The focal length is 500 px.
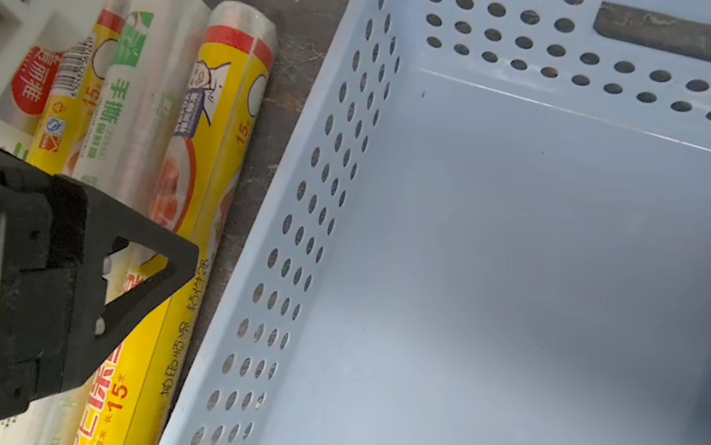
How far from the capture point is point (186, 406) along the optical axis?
0.179 meters

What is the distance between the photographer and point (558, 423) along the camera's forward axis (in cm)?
22.9

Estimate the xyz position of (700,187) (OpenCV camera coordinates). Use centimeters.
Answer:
(16.6, -1.4, 24.9)

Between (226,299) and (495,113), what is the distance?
175 mm

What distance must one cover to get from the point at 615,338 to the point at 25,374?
0.795 ft

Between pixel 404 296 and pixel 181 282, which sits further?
pixel 404 296

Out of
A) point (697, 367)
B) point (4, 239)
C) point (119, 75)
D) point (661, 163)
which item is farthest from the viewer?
point (119, 75)

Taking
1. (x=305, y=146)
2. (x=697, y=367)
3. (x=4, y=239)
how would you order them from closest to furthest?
(x=4, y=239), (x=305, y=146), (x=697, y=367)

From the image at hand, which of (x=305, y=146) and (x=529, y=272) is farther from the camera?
(x=529, y=272)

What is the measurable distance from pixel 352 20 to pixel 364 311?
5.10 inches

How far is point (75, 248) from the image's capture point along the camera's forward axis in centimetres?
15.4

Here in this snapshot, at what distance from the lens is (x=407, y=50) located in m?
0.279

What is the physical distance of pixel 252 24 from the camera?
0.944ft

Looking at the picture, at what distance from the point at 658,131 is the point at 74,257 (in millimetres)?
266

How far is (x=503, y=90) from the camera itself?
11.08 inches

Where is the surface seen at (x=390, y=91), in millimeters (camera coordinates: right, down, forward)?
(18, -64, 277)

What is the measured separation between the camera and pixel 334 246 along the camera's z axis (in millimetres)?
265

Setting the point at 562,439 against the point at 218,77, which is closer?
the point at 562,439

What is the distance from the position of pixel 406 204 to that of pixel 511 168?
0.188 feet

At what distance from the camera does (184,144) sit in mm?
268

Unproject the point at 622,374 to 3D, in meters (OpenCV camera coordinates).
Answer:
(0.124, 0.067, 0.230)

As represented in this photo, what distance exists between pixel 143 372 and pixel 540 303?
20.0cm

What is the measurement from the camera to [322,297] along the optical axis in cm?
26.6
